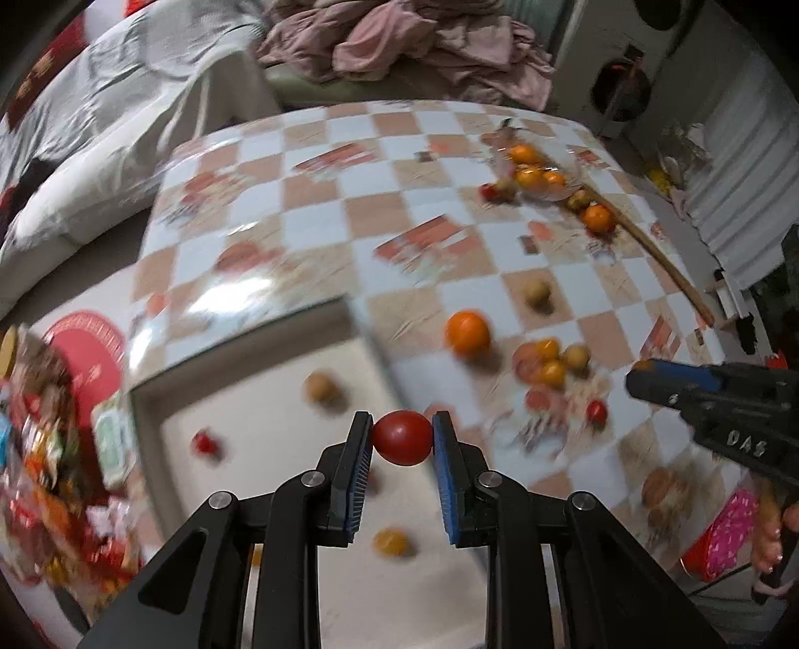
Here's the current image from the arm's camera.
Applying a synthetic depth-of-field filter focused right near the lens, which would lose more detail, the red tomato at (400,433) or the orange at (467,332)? The orange
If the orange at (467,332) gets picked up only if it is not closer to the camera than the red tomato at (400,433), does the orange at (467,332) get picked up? Yes
